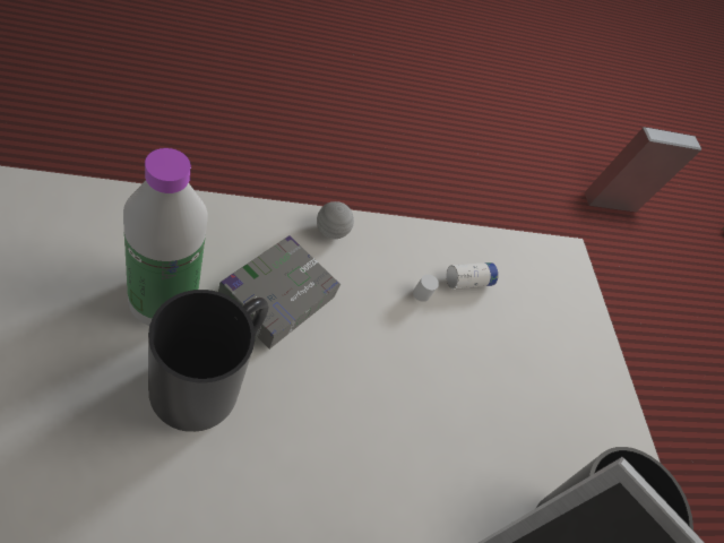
Compared with the battery at (472, 275), is the spot at pixel (687, 541) farther from the camera?
Answer: nope
the depth at the bottle at (163, 234)?
Answer: 42.6 centimetres
How much is the distance from the battery at (472, 275) to the bottle at (163, 234)?
Answer: 33.9 centimetres
For this image, determine the depth of the box at (283, 287).
Answer: 56.0 centimetres
quick check: the spot at pixel (290, 328) or the spot at pixel (558, 535) closer to cam?
Answer: the spot at pixel (558, 535)
Give an estimate of the distance between the cap at (425, 287) and the spot at pixel (687, 541).
Answer: 32.4 centimetres
Depth difference? the spot at pixel (662, 220) vs. the spot at pixel (178, 316).
Answer: 137.4 centimetres
